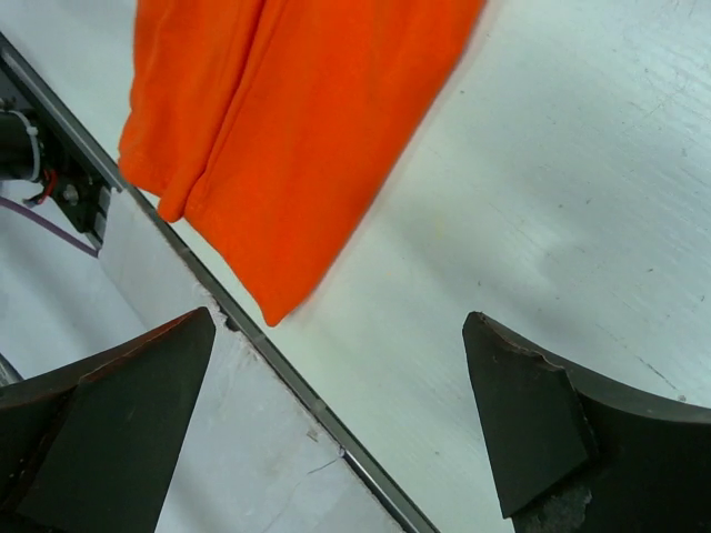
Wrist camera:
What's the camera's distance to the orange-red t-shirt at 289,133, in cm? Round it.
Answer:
24cm.
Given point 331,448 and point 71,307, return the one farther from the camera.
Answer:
Point 71,307.
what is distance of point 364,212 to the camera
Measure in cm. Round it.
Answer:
23cm.
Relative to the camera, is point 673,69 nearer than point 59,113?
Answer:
Yes.
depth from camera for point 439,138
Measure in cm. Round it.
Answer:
20cm.
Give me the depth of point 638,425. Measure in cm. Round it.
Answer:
6cm.
